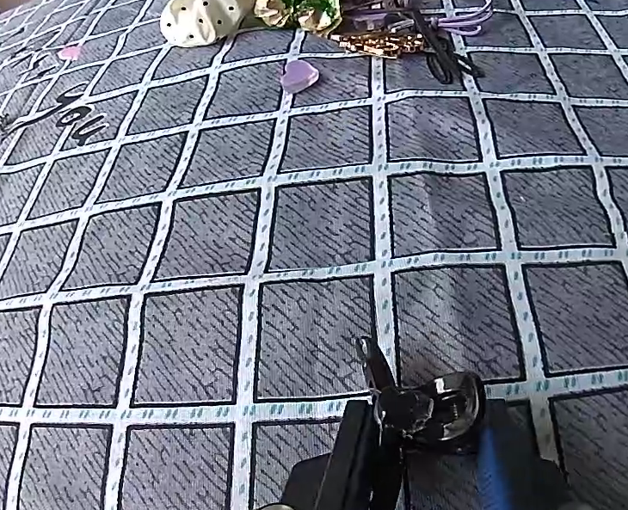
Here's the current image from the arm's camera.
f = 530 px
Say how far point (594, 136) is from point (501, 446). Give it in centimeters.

14.1 cm

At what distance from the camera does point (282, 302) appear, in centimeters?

15.7 cm

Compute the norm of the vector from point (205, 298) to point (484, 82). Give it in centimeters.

14.5 cm

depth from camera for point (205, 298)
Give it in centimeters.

16.3 cm

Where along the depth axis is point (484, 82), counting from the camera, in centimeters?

21.0 cm

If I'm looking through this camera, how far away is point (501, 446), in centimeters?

9.4 cm

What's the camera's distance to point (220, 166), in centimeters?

20.1 cm

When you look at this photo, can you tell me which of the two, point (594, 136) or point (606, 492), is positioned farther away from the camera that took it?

point (594, 136)

